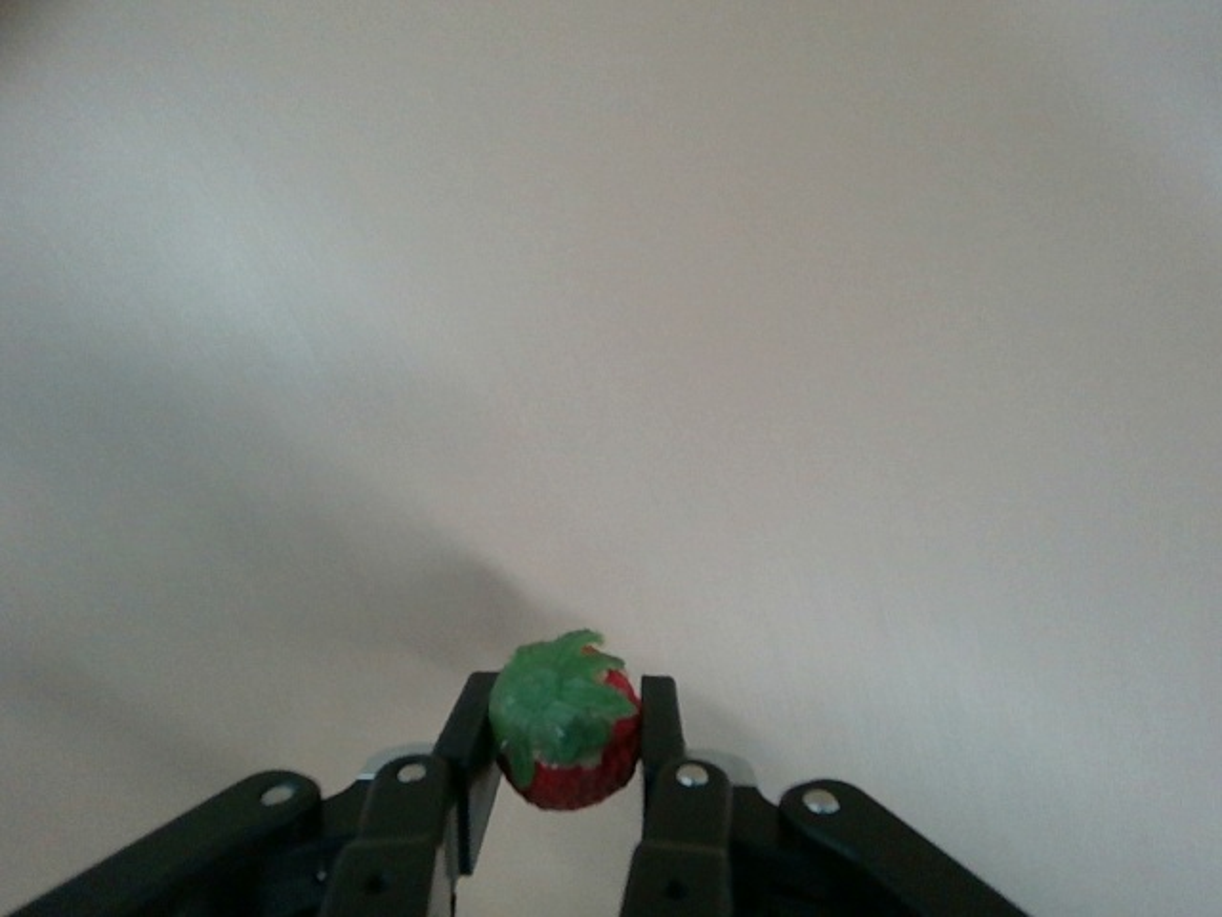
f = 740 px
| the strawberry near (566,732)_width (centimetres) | 2.8 |
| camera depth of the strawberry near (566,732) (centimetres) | 12.7 |
